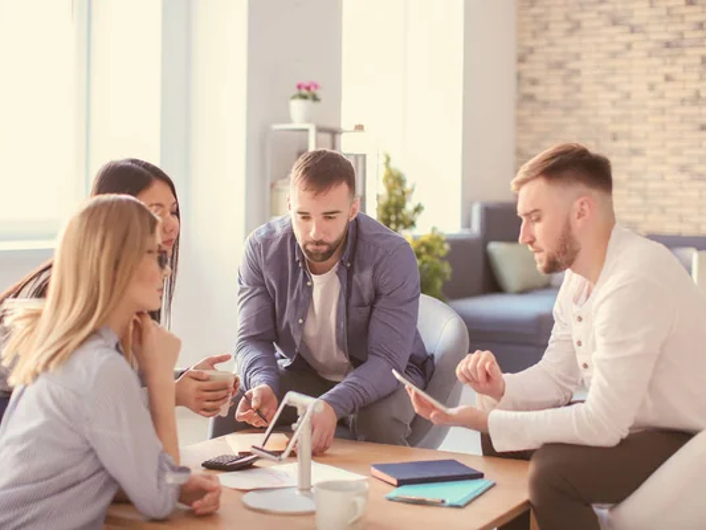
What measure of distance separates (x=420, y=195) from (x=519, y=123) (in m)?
1.38

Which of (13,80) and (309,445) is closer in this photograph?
(309,445)

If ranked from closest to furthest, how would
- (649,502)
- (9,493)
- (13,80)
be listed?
1. (9,493)
2. (649,502)
3. (13,80)

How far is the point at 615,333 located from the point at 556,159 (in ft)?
1.42

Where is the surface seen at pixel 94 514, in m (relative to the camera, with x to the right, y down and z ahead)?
(-0.47, 0.45, 1.91)

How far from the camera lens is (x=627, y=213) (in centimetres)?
890

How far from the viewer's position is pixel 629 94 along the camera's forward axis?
885 cm

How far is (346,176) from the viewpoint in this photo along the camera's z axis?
10.0ft

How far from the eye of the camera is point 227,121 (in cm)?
570

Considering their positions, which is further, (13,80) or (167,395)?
(13,80)

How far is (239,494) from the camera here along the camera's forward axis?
222 cm

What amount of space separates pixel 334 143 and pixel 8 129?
1.91m

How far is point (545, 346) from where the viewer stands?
21.7ft

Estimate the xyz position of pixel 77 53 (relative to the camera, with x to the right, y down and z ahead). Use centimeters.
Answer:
(-143, -109, 546)

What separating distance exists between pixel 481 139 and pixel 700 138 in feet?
5.79

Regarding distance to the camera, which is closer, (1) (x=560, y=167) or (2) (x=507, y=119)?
(1) (x=560, y=167)

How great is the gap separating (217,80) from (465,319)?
2.37 metres

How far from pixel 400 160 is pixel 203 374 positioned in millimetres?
6180

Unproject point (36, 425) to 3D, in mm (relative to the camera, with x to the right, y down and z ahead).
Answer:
(-557, 283, 1853)

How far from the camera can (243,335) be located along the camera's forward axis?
3.28 meters

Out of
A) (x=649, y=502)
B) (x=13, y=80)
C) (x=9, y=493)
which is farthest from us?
(x=13, y=80)

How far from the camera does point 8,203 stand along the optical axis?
17.0ft

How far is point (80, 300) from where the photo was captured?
1907 mm
